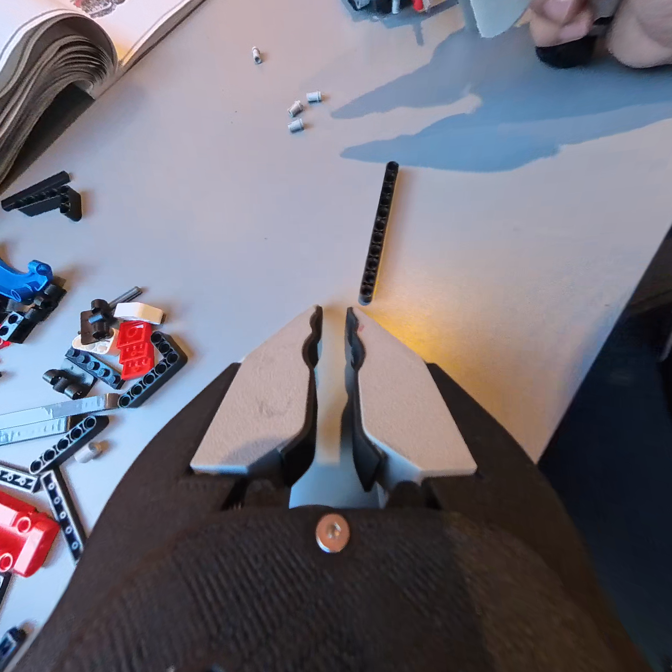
The difference in camera distance, the table seen at (218, 203) minus the long black holed plastic beam seen at (378, 232), is 24 mm.
The spot at (152, 206) and the long black holed plastic beam seen at (378, 232) are 150 mm apart.
A straight line from the table seen at (218, 203) to the spot at (259, 220) would be 31 mm long.
The 3D distance between the spot at (324, 348) and the spot at (393, 469) comes to 91 mm.
